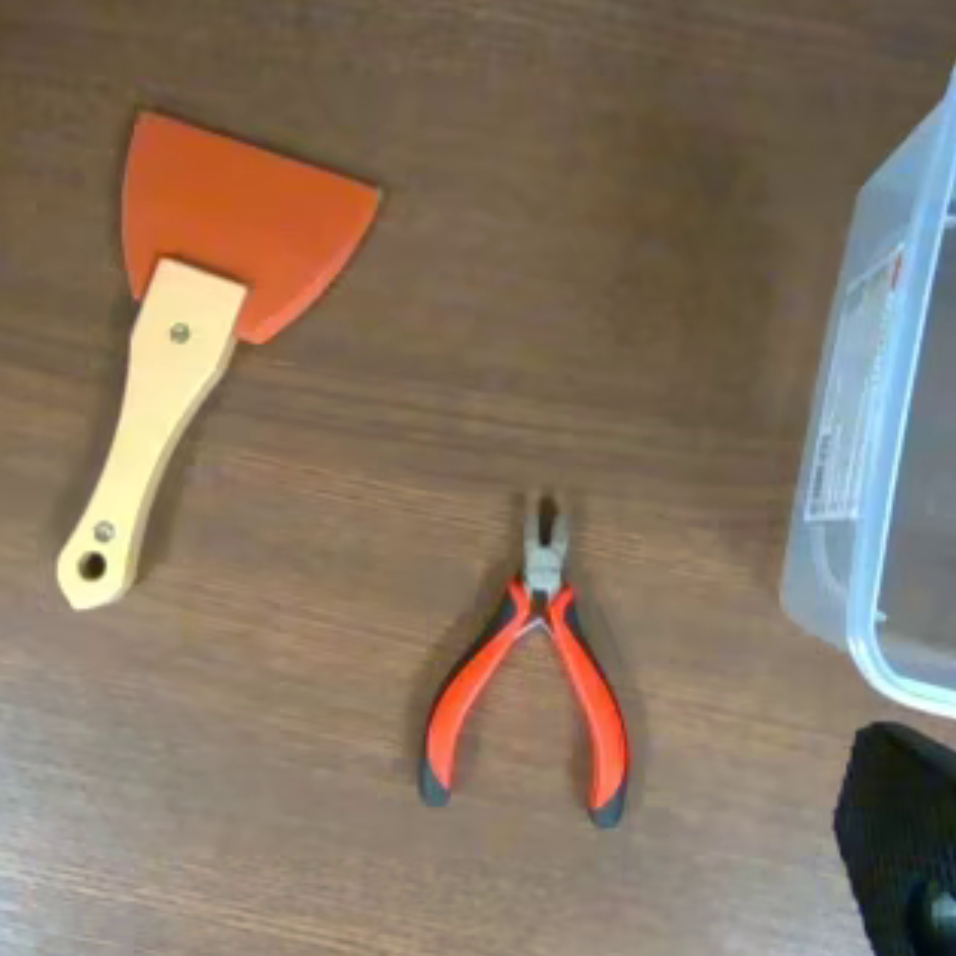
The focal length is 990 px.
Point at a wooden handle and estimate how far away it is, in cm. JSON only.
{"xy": [184, 324], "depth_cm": 35.8}
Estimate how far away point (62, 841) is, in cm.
36.0
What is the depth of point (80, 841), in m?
0.360
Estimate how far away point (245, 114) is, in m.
0.380
